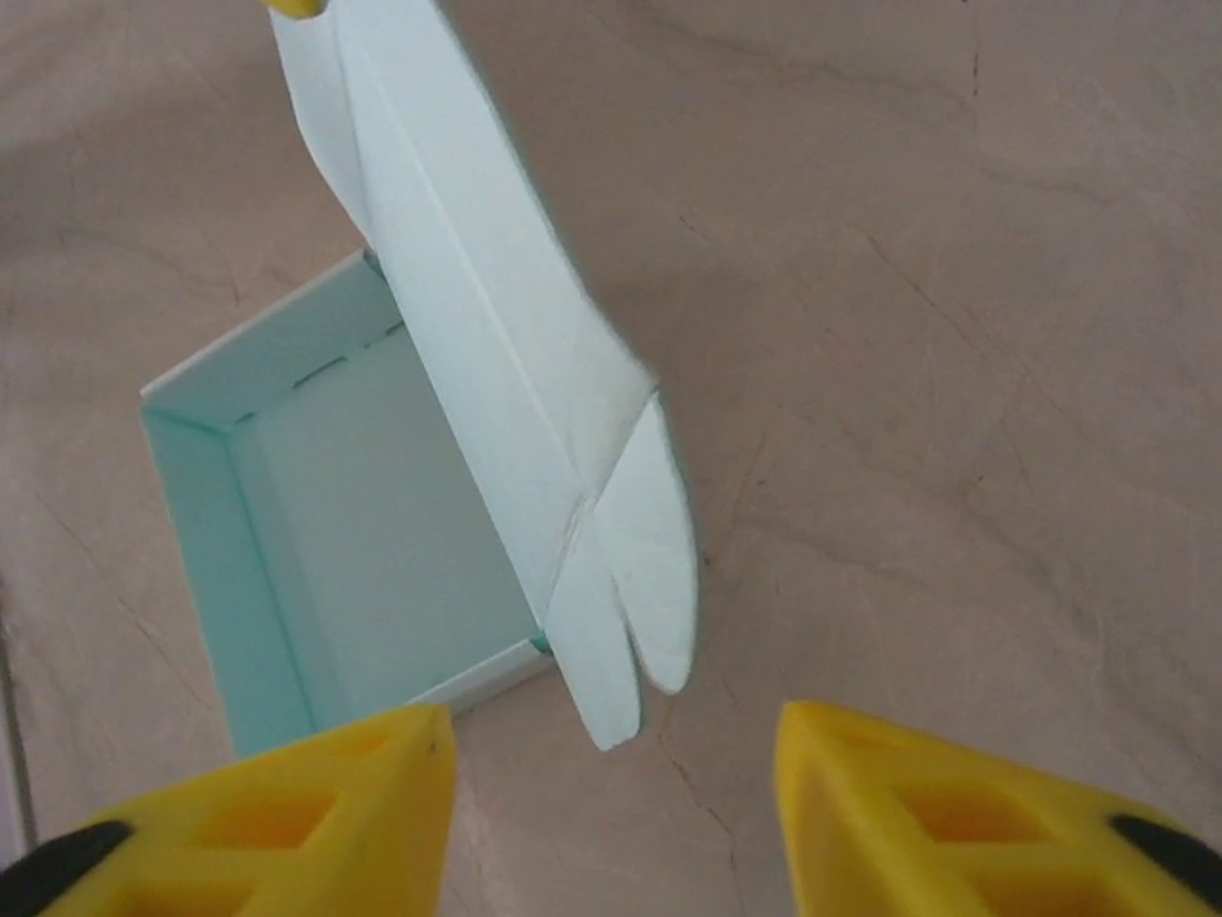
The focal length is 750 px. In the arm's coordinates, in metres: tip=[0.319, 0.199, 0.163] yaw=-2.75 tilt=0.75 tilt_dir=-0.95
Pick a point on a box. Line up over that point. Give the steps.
Box: pixel (422, 482)
Spot straight below the gripper: (713, 699)
Gap right in the image ≈ -0.105 m
Gap up in the image ≈ 0.078 m
Image right, in the arm's axes = (cos(yaw), sin(yaw)) = (cos(-2.75), sin(-2.75)) = (-0.924, -0.382)
Image up, in the arm's axes = (-sin(yaw), cos(yaw)) = (0.382, -0.924)
Move = gap right × image right + gap up × image up = -0.105 × (-0.924, -0.382) + 0.078 × (0.382, -0.924) = (0.127, -0.032) m
Target = tip + move = (0.319, 0.199) + (0.127, -0.032) = (0.446, 0.167) m
Length of the move = √(0.127² + (-0.032)²) = 0.131 m
Lined up before moving (within 0.02 m)? 0.131 ≥ 0.02, so no
